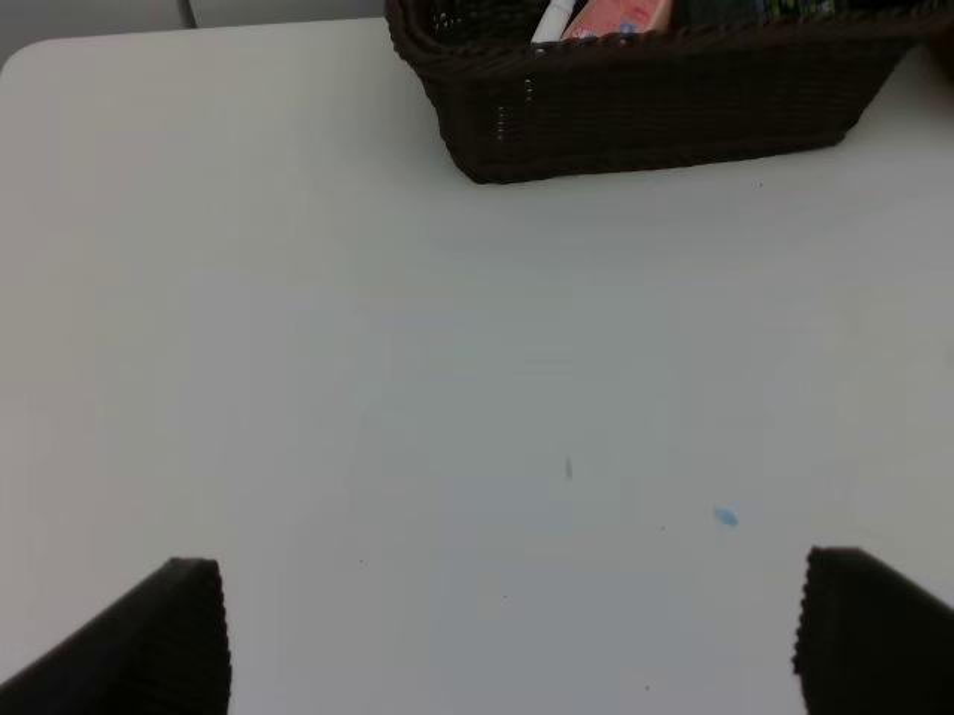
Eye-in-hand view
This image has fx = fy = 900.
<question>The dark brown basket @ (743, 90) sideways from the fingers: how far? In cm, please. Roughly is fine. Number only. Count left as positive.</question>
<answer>-14</answer>
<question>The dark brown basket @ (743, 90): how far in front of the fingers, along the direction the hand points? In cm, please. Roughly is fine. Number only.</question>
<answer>41</answer>
